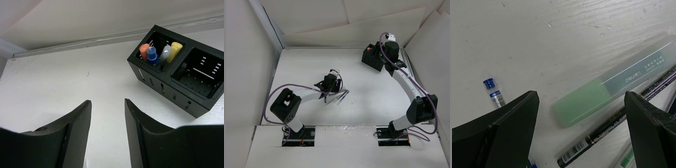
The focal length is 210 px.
### By how much should the gripper move forward to bring its tips level with the green highlighter at (x=614, y=84)?
1.8 centimeters

### Compute the lateral displacement of the green highlighter at (x=614, y=84) from the center of the fingertips.
Right by 2.6 centimeters

